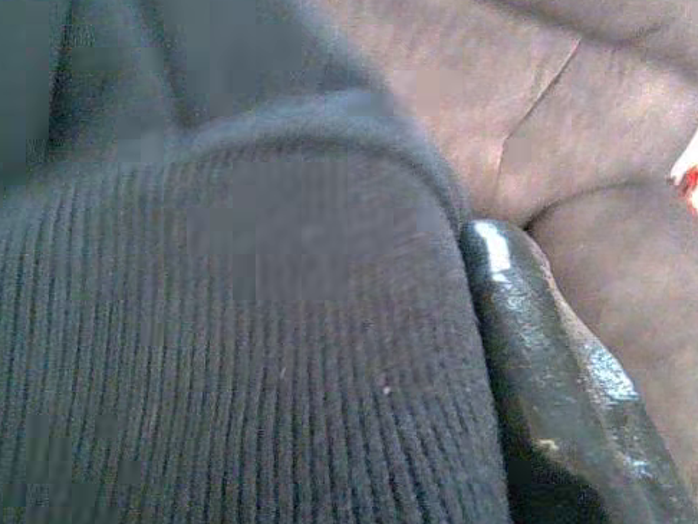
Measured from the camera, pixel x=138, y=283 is 0.060 meters away.
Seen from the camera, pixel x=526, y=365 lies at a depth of 0.061 meters.
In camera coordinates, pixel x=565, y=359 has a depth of 0.062 meters.
